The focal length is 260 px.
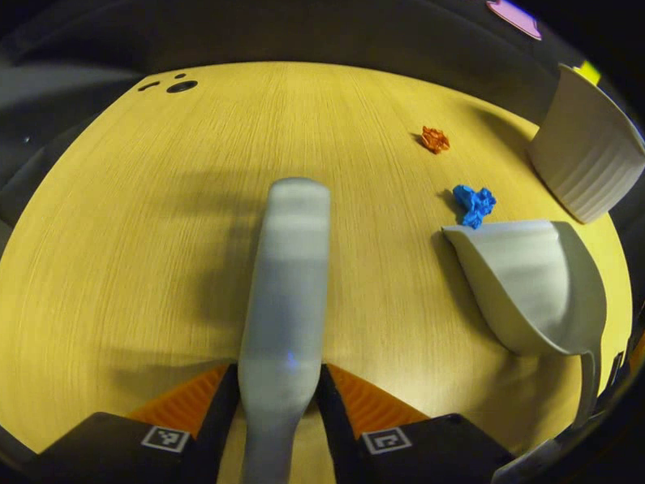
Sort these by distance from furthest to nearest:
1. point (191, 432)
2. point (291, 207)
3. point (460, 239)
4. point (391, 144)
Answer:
point (391, 144)
point (460, 239)
point (291, 207)
point (191, 432)

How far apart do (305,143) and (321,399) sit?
9.61 inches

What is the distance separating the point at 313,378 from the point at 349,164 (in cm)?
20.4

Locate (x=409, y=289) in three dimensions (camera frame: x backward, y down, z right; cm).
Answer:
(-17.7, 3.7, 6.4)

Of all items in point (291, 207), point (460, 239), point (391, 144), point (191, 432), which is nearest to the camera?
point (191, 432)

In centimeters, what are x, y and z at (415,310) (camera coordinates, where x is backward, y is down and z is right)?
(-16.9, 5.3, 6.7)

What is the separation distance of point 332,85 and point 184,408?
44.4 centimetres

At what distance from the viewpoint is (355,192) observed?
0.217 m

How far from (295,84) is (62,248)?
386mm

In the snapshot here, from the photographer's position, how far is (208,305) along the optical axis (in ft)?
0.487

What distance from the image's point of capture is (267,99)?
29.0 centimetres

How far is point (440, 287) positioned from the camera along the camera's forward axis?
18.2 cm

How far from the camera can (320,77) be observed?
350 millimetres

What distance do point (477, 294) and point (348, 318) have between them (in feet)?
0.351

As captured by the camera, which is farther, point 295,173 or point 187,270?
point 295,173

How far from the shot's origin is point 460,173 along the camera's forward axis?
0.856 ft

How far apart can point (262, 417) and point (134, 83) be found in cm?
64.3

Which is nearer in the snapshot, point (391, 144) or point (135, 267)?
point (135, 267)

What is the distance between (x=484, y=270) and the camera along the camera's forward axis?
0.166 m

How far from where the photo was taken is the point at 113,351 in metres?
0.117

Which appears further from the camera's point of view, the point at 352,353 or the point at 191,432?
the point at 352,353

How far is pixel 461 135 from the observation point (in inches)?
12.57

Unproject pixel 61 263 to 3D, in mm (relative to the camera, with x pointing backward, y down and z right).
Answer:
(-137, 18, -222)
